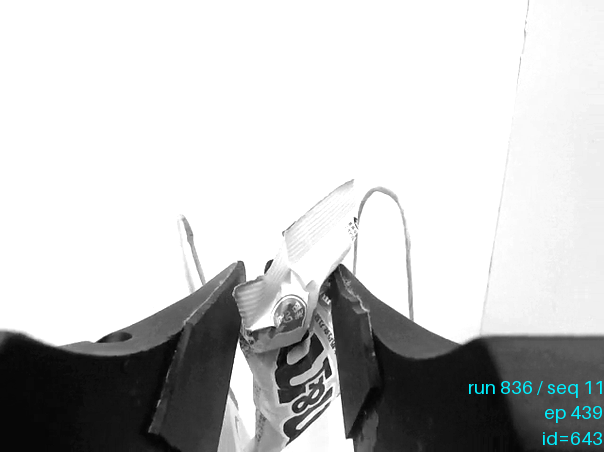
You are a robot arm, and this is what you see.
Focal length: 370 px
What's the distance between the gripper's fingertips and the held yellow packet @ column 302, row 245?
~2.2 centimeters
